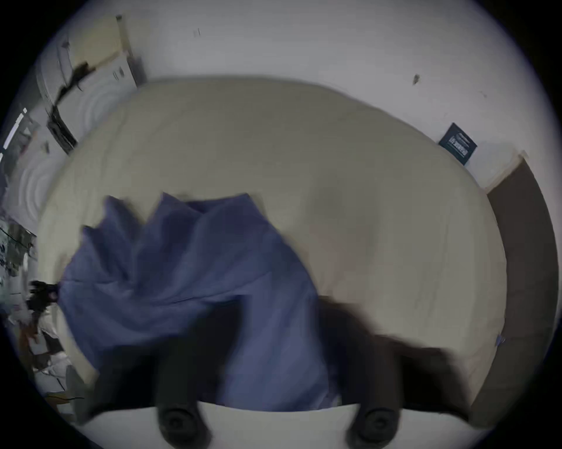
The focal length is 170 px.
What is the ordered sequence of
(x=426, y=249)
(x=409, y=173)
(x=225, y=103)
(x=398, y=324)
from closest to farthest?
(x=398, y=324), (x=426, y=249), (x=409, y=173), (x=225, y=103)

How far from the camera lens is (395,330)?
168 millimetres

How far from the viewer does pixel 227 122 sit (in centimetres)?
32.5

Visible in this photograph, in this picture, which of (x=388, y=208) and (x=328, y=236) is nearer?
(x=328, y=236)

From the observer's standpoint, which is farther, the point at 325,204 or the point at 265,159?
the point at 265,159

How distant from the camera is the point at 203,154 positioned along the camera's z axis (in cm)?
27.4

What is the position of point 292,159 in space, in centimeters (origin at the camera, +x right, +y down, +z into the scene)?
(2.1, -11.5, 27.7)

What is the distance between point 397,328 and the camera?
16.9 centimetres

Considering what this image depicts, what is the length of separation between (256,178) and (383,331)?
0.295 meters

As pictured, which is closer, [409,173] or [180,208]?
[180,208]

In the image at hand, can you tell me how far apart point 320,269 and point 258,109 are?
39.9 cm

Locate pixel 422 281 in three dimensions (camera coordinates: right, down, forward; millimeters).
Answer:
(231, 92, 196)

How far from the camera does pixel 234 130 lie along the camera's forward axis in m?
0.309

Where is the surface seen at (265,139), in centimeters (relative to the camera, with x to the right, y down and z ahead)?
(-3.0, -16.8, 29.9)

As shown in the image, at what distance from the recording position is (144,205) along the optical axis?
223 mm

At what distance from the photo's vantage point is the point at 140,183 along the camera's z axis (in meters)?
0.242

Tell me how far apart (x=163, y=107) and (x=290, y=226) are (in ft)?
1.973

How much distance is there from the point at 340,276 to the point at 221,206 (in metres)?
0.188

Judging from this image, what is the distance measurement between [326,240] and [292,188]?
0.093 meters

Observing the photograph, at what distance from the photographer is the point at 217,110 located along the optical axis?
353mm

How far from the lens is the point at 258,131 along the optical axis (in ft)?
1.019

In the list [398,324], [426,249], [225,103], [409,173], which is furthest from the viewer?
[225,103]

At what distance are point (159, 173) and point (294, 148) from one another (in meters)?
0.263
